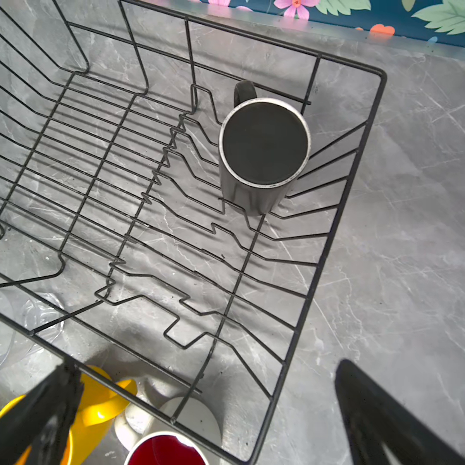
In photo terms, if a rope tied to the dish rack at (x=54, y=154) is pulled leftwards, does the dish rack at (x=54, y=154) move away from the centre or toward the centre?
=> away from the centre
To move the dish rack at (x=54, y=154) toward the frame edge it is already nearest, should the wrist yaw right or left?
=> right
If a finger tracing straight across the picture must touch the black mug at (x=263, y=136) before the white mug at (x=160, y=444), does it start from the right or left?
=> right
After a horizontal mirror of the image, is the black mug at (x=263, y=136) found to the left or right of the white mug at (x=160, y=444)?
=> left
